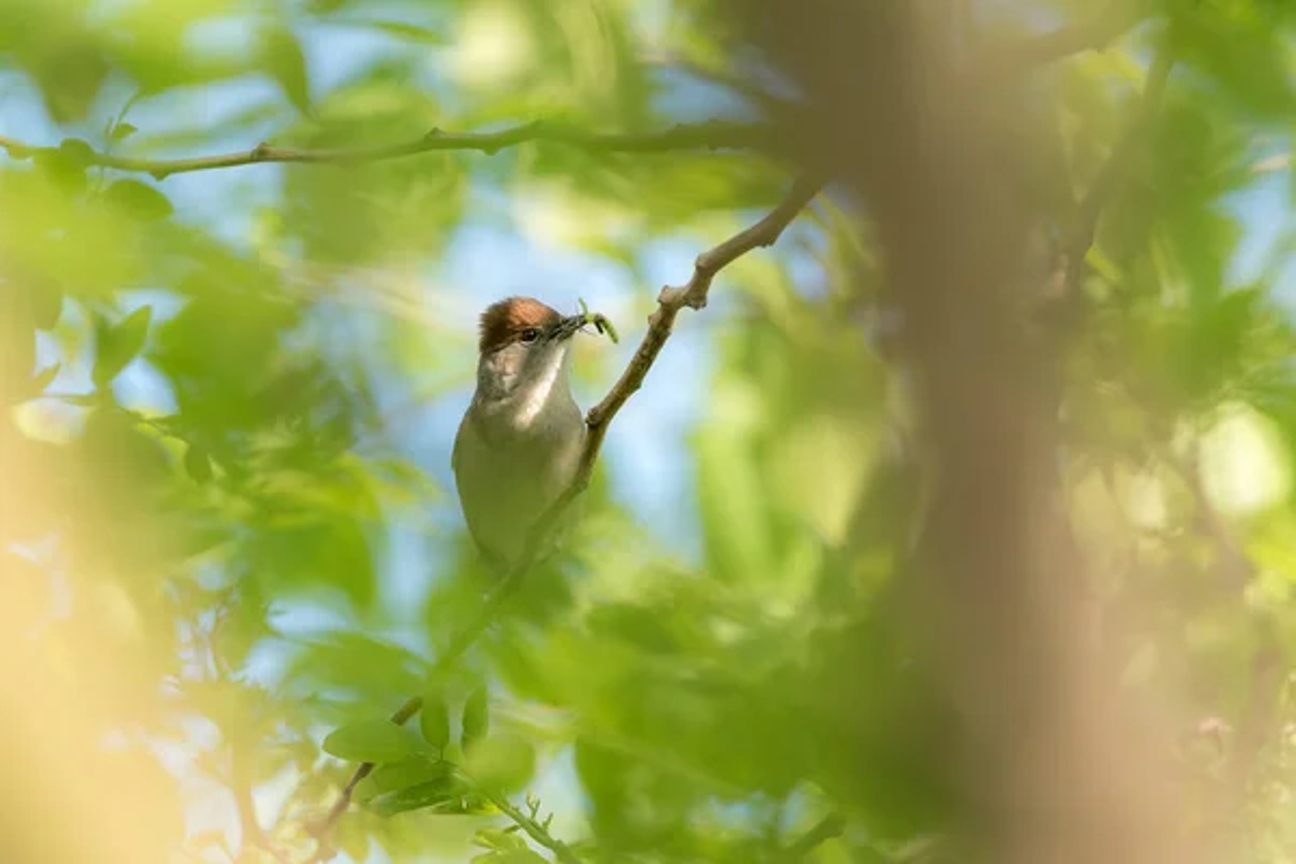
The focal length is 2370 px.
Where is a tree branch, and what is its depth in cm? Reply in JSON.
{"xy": [592, 435], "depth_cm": 65.0}
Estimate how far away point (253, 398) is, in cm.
52.0
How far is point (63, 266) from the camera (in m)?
0.525
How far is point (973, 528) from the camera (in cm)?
41.1
